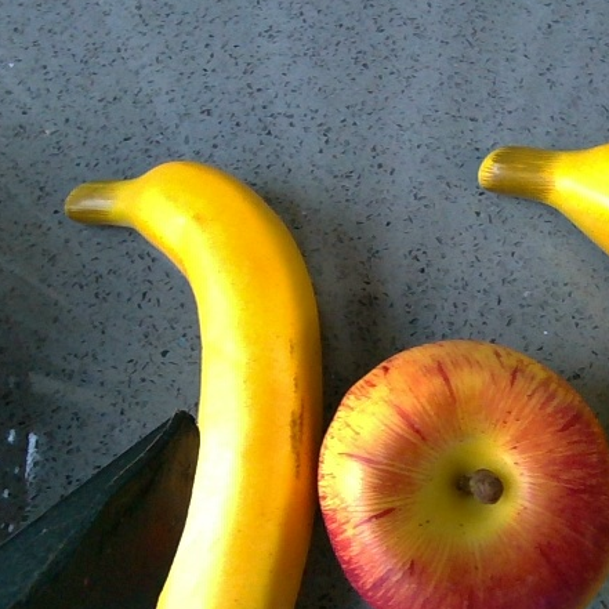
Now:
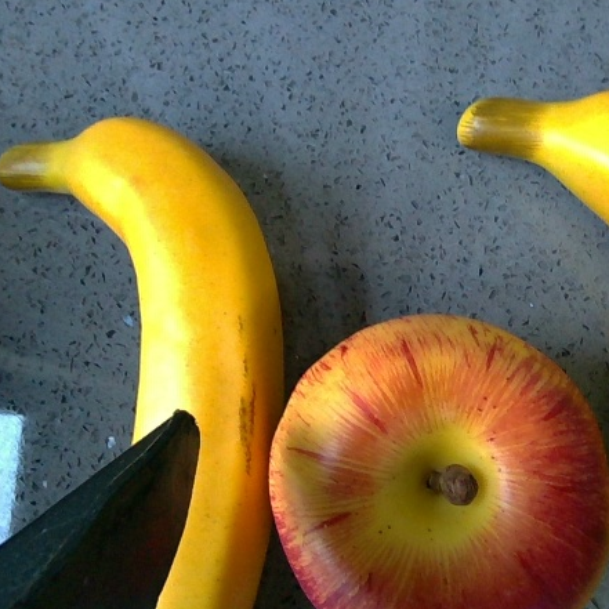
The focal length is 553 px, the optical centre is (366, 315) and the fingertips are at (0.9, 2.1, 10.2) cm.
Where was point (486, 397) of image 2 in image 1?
[510, 411]
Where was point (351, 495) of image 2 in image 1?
[395, 493]
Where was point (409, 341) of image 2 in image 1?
[443, 363]
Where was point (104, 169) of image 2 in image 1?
[168, 207]
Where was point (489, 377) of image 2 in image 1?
[512, 394]
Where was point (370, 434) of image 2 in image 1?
[412, 441]
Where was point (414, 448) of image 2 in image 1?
[449, 454]
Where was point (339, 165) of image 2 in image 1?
[370, 203]
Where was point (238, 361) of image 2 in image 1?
[289, 378]
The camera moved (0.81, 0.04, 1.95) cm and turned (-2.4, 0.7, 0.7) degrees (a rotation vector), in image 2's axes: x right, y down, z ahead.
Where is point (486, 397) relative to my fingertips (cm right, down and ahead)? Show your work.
Match in image 1: (510, 411)
Lens distortion: small
Without the rotation = (510, 411) rotated by (2.4, -0.7, -0.7) degrees = (503, 385)
Disparity in x = 503 − 486 = 17 px
Pixels from centre = 503 − 366 = 137 px
Depth = (focal length × move right − pixels from centre × move ahead) ÷ disparity = (553 × 0.81 − 137 × 1.95) ÷ 17 = (447.93 − 267.15) ÷ 17 = 180.78 ÷ 17 = 10.6 cm
Right of the camera = (x − centre x) × depth ÷ focal length = (486 − 366) × 10.6 ÷ 553 = 2.3 cm
Down from the camera = (y − centre y) × depth ÷ focal length = (397 − 315) × 10.6 ÷ 553 = 1.6 cm
Offset = (right, down, depth) − fingertips = (2.3, 1.6, 10.6) − (0.9, 2.1, 10.2) = (1.4, -0.5, 0.4) cm
If I closed now, would that point be between the fingertips? maybe
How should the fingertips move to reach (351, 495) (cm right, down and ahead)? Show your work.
Match in image 1: (395, 493)
Lens distortion: small
Without the rotation = (395, 493) rotated by (2.4, -0.7, -0.7) degrees = (390, 467)
Disparity in x = 390 − 351 = 39 px
Pixels from centre = 390 − 366 = 24 px
Depth = (focal length × move right − pixels from centre × move ahead) ÷ disparity = (553 × 0.81 − 24 × 1.95) ÷ 39 = (447.93 − 46.8) ÷ 39 = 401.13 ÷ 39 = 10.3 cm
Right of the camera = (x − centre x) × depth ÷ focal length = (351 − 366) × 10.3 ÷ 553 = -0.3 cm
Down from the camera = (y − centre y) × depth ÷ focal length = (495 − 315) × 10.3 ÷ 553 = 3.4 cm
Offset = (right, down, depth) − fingertips = (-0.3, 3.4, 10.3) − (0.9, 2.1, 10.2) = (-1.2, 1.3, 0.1) cm
If I closed now, would that point be between the fingertips? maybe
